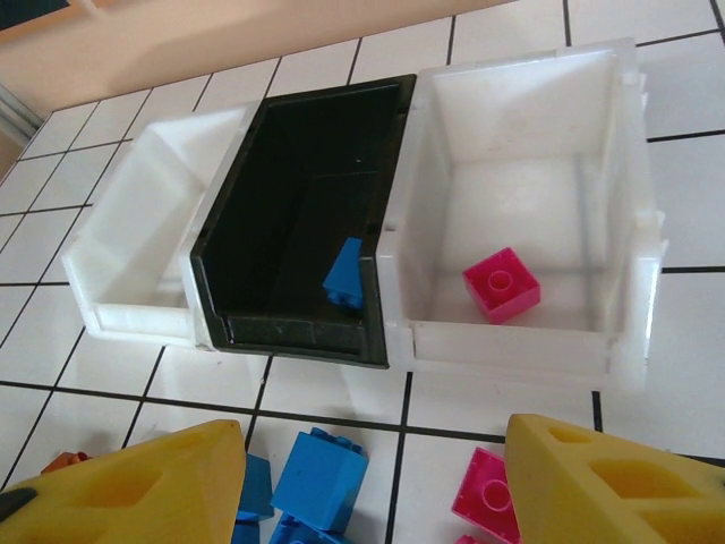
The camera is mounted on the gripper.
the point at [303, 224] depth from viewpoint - 356 millimetres
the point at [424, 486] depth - 233 millimetres
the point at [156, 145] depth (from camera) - 380 millimetres
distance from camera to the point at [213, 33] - 516 millimetres
